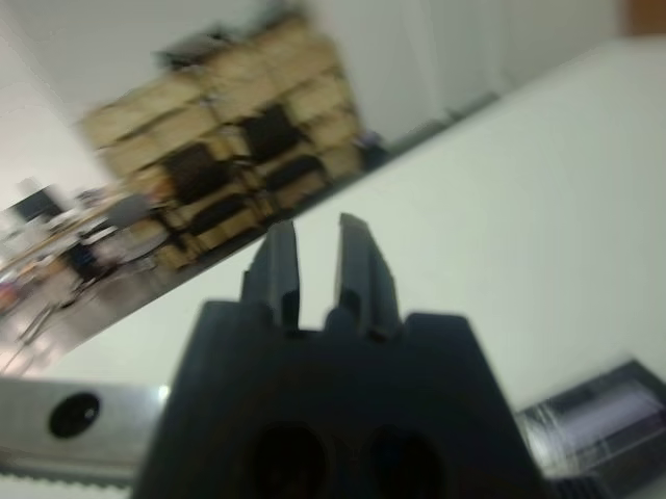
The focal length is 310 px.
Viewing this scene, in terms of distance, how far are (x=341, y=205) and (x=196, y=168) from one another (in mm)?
2053

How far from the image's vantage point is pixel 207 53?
2560 mm

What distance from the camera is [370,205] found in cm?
52.0

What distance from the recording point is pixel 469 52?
2516 mm

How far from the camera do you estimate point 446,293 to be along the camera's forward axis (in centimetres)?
29.5

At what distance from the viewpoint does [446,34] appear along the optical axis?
247.9cm

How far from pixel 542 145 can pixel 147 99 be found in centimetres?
295.4

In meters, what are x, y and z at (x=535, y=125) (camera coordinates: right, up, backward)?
(0.366, 0.209, -0.506)

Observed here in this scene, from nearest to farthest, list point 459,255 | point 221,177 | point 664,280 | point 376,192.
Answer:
point 664,280 → point 459,255 → point 376,192 → point 221,177

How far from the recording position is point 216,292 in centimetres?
51.0

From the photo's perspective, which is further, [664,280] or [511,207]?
[511,207]

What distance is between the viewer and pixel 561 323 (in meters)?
0.224

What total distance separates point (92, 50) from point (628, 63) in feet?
10.937

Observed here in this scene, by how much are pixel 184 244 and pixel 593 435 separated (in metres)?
2.465

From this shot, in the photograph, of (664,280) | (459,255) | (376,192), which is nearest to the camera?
(664,280)

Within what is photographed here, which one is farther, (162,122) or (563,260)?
(162,122)

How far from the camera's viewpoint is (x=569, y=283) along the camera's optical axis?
0.813ft

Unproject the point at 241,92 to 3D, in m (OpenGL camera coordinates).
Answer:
(-0.642, 1.404, -2.708)

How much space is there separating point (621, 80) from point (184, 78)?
9.419ft

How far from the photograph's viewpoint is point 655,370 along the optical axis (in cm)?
17.4

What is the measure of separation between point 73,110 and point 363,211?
323.6 cm

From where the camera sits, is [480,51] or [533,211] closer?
[533,211]

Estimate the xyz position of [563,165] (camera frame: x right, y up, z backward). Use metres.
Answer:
(0.312, 0.107, -0.382)
